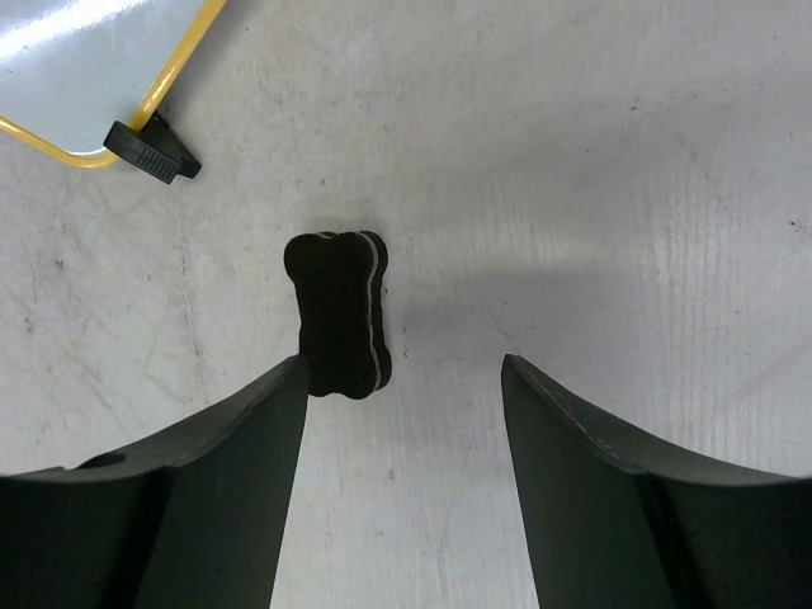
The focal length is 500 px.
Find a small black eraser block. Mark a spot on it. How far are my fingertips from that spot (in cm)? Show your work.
Where the fingertips would meet: pixel (402, 369), depth: about 14.9 cm
Small black eraser block: pixel (334, 269), depth: about 20.5 cm
Forward = object depth - fingertip depth = 20.5 - 14.9 = 5.6 cm
Right of the fingertips: about -2.9 cm
Down from the fingertips: about -3.5 cm
Total distance = sqrt(forward^2 + right^2 + down^2) = sqrt(5.6^2 + (-2.9)^2 + (-3.5)^2) = 7.2 cm
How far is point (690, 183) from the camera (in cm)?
17.5
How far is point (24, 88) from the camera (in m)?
0.203
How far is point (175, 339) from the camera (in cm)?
26.3
